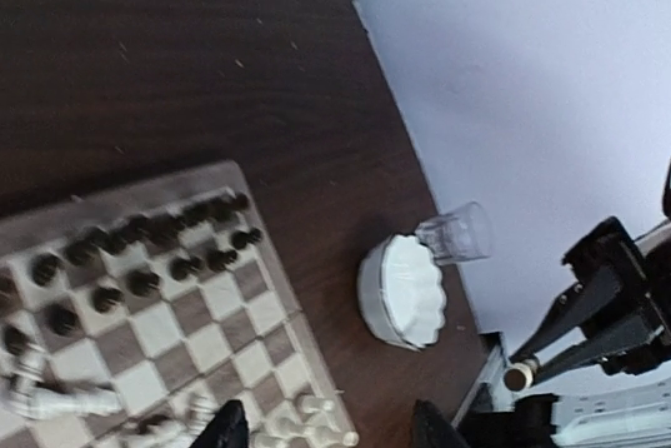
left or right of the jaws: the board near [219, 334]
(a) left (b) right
a
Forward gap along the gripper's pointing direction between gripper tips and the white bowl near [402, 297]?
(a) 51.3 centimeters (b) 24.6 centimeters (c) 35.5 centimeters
c
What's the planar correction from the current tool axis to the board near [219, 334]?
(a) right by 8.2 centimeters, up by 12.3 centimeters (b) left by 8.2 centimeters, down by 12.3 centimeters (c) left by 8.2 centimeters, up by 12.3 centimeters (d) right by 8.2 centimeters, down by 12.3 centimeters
b
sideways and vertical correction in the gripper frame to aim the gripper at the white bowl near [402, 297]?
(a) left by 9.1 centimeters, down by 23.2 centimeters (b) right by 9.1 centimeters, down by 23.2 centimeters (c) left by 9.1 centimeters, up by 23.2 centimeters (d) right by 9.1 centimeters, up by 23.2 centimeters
b
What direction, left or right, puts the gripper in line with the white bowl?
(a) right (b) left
a
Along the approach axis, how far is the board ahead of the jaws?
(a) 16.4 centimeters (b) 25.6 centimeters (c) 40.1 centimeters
a
